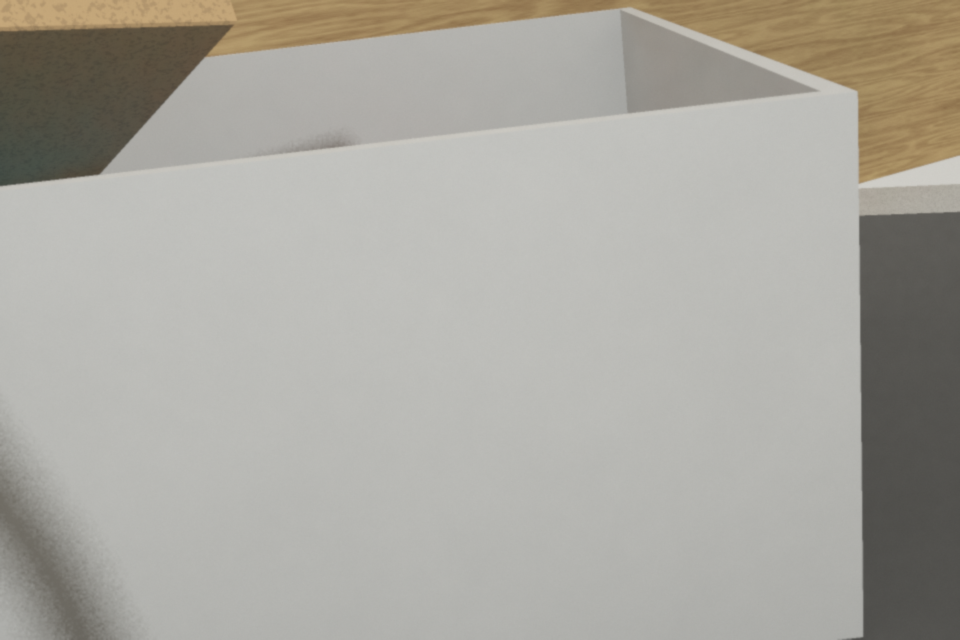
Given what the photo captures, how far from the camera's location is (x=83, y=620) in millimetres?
250

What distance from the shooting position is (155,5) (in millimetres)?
327

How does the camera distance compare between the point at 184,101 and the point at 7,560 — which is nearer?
the point at 7,560

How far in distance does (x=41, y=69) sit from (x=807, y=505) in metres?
0.239

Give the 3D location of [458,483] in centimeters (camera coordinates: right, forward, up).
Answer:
(-0.4, 24.1, -3.4)

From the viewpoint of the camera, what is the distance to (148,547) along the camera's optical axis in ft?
0.802

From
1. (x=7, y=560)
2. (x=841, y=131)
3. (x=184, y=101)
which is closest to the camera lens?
(x=841, y=131)

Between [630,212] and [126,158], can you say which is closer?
[630,212]

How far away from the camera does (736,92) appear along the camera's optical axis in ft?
0.966

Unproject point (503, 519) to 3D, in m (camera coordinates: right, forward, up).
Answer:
(0.005, 0.244, -0.042)

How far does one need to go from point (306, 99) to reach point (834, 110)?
327 mm

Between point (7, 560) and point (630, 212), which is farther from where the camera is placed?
point (7, 560)

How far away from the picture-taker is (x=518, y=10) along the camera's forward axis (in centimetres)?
362.7

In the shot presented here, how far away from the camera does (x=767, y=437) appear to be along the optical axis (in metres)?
0.239

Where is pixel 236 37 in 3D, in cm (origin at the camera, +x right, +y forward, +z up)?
(-67.5, 319.2, 78.3)

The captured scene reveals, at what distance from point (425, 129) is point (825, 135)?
310mm

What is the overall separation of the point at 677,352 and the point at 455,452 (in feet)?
0.164

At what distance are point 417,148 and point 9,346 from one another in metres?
0.091

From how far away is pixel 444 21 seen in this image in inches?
137.99

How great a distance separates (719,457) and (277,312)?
0.315 ft

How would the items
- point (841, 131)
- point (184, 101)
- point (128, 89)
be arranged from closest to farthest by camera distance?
point (841, 131) < point (128, 89) < point (184, 101)

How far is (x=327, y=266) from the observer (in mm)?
226

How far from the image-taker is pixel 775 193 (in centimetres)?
22.3
